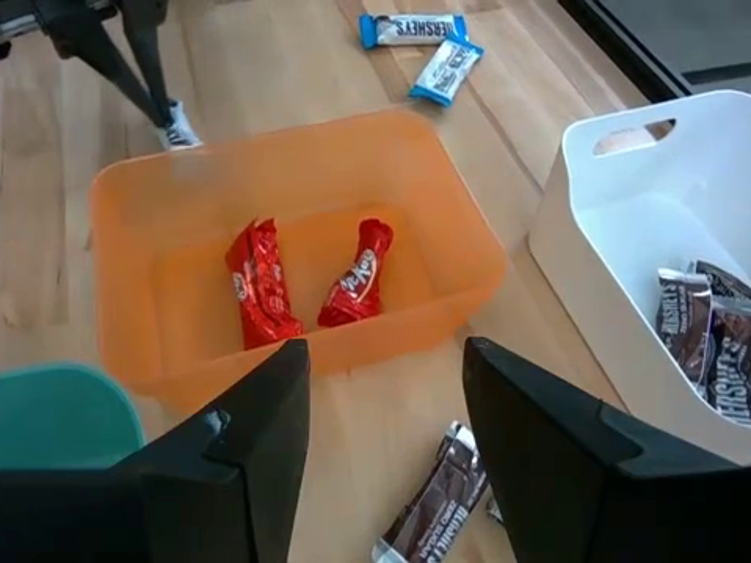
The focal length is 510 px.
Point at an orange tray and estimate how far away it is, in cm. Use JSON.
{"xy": [334, 173], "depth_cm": 31.1}
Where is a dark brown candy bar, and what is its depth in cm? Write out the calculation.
Location: (414, 543)
Edge pixels: (417, 493), (463, 522)
Size in pixels = √((463 − 417)² + (522 − 493)²) = 54 px
True size ≈ 2.4 cm
Distance from the camera = focal length × true size ÷ size in pixels = 510 × 2.4 ÷ 54 = 22.7 cm
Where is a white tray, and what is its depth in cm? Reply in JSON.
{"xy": [732, 195], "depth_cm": 31.4}
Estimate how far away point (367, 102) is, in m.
0.393
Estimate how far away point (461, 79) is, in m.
0.401
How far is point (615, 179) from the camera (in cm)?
32.3
